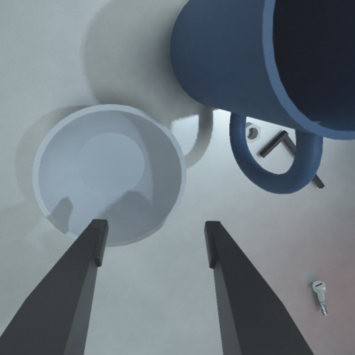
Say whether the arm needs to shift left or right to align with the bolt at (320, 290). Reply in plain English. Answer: Compared with the jaws, the bolt at (320, 290) is off to the right.
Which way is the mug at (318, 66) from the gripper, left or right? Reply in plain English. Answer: The mug at (318, 66) lies to the gripper's right.
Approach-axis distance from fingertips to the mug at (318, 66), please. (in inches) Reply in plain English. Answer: Along the gripper's pointing direction, the mug at (318, 66) lies ahead of the fingertips by 2.3 in.
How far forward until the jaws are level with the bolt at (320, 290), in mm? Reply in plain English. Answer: In the pointing direction, the distance still to close between the jaws and the bolt at (320, 290) is 41 mm.
